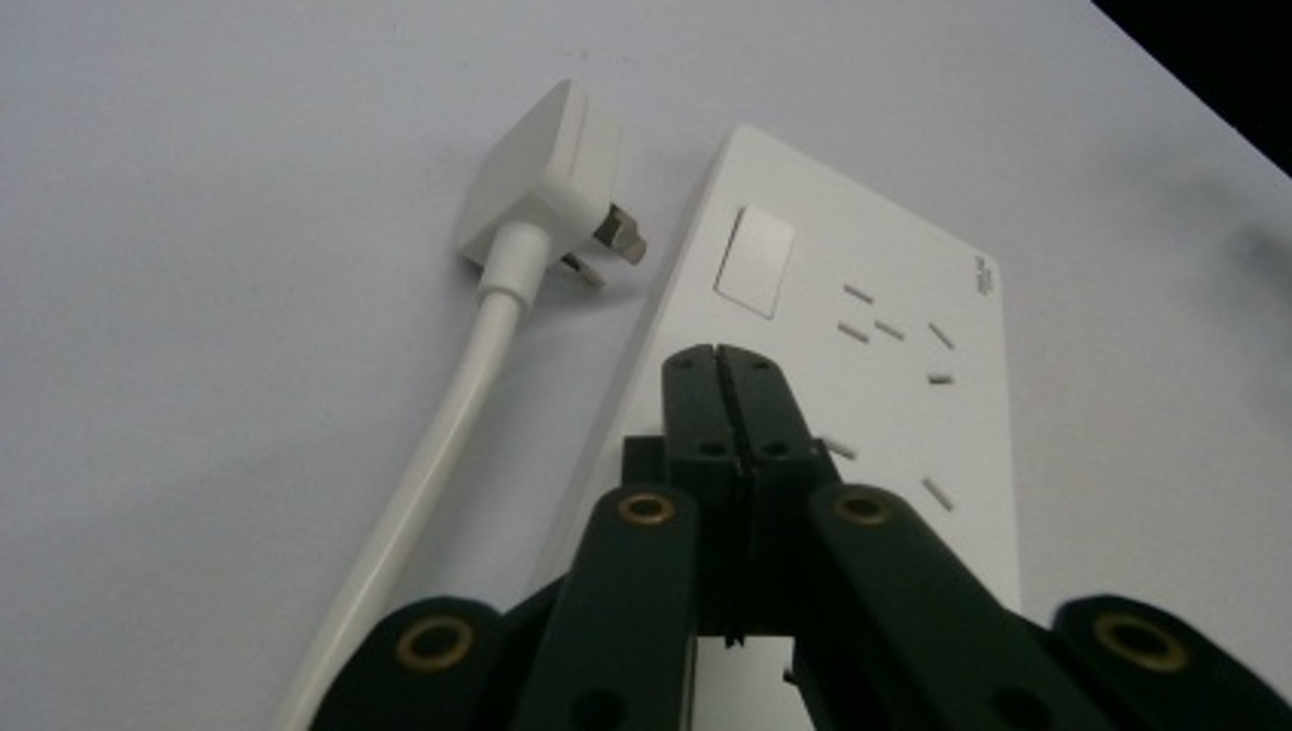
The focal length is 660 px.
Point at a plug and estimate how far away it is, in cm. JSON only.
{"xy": [540, 208], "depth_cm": 12.8}
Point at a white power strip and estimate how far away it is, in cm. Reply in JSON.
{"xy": [818, 281], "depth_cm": 15.1}
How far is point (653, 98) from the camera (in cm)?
20.7
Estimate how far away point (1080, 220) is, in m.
0.27
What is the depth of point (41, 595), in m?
0.09
